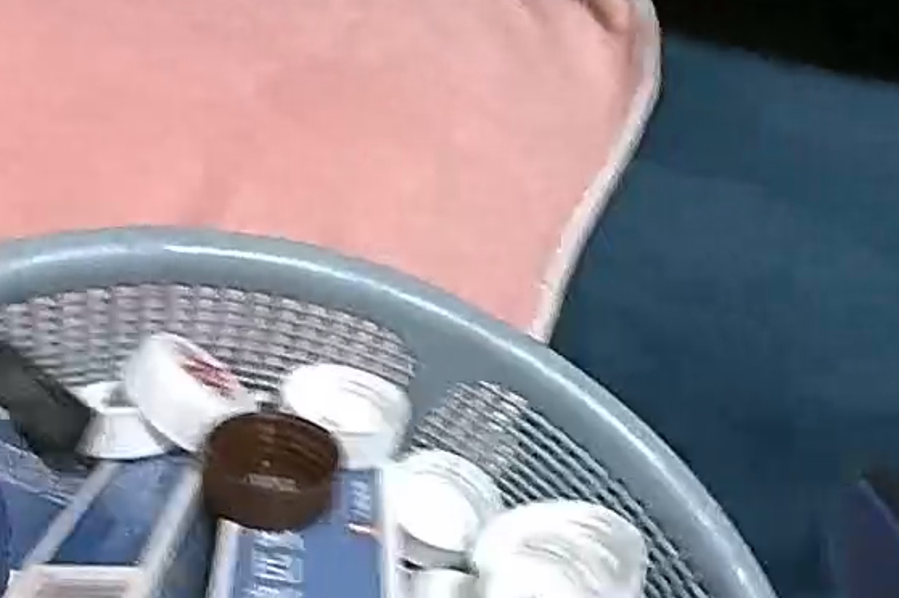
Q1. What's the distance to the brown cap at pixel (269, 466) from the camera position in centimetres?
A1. 20.1 cm

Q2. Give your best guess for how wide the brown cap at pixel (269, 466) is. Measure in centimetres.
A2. 2.8 cm

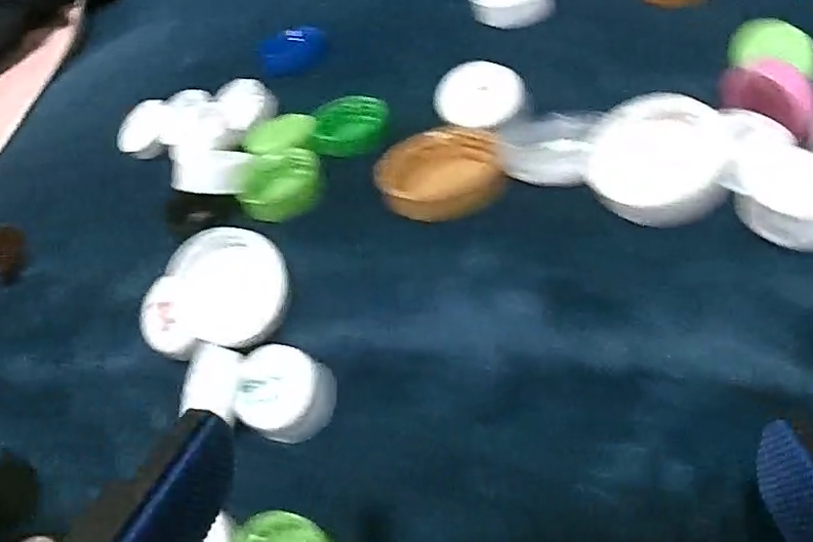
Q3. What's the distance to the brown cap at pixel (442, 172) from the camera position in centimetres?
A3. 20.9 cm

